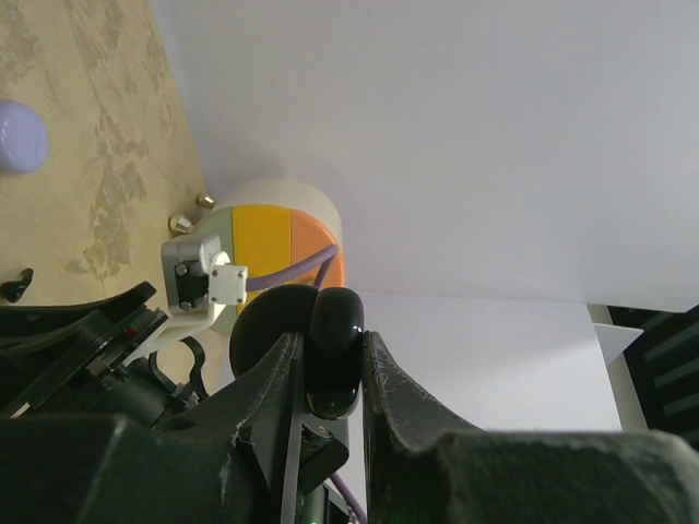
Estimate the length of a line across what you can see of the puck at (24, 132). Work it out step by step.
Actual span ≈ 4.7 cm
Endpoints: (24, 105), (24, 173)
Apparent span = 173 − 105 = 68 px
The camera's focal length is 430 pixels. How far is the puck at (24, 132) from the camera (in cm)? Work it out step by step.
Distance = focal length × actual span ÷ apparent span = 430 × 4.7 ÷ 68 = 29.7 cm
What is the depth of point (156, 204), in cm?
55.9
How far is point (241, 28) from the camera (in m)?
0.562
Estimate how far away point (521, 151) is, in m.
0.719
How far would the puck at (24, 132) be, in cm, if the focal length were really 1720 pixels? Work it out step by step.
Distance = focal length × actual span ÷ apparent span = 1720 × 4.7 ÷ 68 = 118.9 cm
